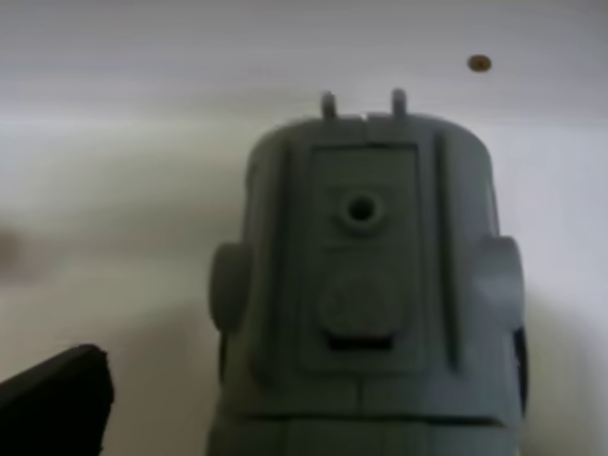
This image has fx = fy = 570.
Prompt: Please tell me the depth of the grey toy near (360,302) as seen from the camera. Answer in centimetres. Digits only.
Response: 7.2

Prompt: What's the distance to the point at (49,172) from the camera position (centimetres)? Digits only.
Response: 18.2

Prompt: Does the gap between the lens and the point at (435,34) exceed 8 centimeters?
Response: Yes

